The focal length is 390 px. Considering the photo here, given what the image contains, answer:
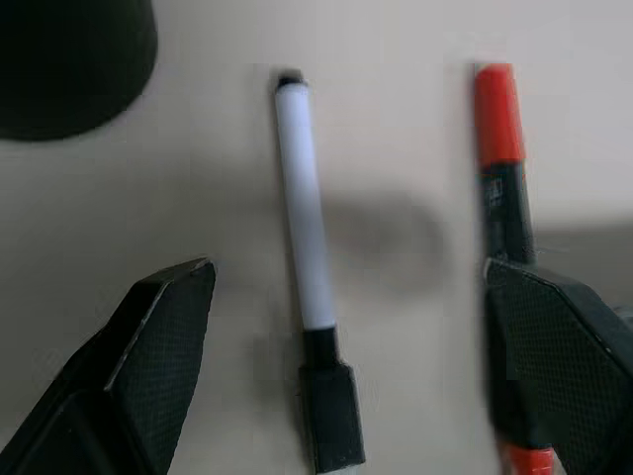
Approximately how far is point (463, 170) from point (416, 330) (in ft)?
0.179

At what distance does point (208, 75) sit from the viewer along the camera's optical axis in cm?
11.3

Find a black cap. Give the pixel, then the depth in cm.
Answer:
(332, 420), 9.8 cm

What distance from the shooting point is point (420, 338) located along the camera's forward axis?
0.116 m

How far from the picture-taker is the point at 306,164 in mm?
112

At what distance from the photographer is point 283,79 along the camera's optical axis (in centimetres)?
11.6

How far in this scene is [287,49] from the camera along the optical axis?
0.393ft

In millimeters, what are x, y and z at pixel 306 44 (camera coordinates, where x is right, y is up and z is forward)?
(-3, 61, 121)

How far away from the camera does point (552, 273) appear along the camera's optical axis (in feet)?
0.264

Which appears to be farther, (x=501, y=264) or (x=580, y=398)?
(x=501, y=264)

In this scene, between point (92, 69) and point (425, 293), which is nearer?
point (92, 69)

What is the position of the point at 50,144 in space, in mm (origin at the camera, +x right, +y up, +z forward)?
(-69, 25, 102)

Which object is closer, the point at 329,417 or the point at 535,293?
the point at 535,293

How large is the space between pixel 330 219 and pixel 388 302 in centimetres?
3.0

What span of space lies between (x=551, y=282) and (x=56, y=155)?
0.120 m

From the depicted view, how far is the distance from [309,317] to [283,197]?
0.035m

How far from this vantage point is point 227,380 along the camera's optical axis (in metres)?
0.101

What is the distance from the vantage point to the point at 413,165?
0.408 feet
